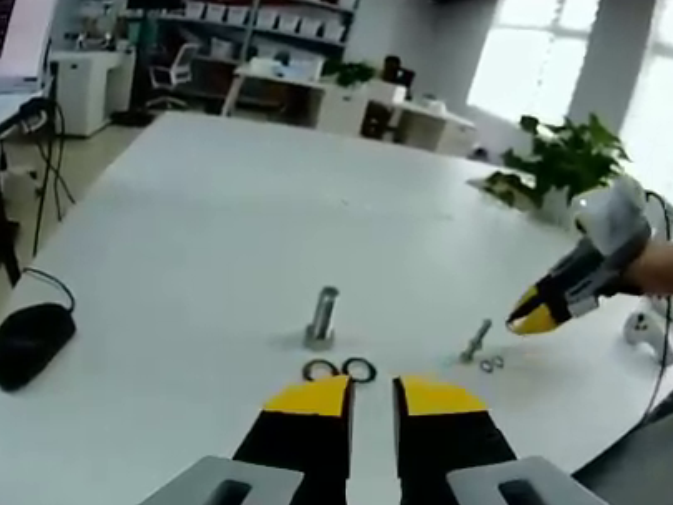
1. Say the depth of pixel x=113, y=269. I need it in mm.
~365 mm.
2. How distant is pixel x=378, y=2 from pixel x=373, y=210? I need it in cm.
~545.4 cm.
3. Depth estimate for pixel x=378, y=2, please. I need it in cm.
~451.3 cm.
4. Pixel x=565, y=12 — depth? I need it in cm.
~227.6 cm.
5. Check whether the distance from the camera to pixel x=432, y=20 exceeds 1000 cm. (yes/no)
No.
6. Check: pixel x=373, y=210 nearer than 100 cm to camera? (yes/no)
Yes.
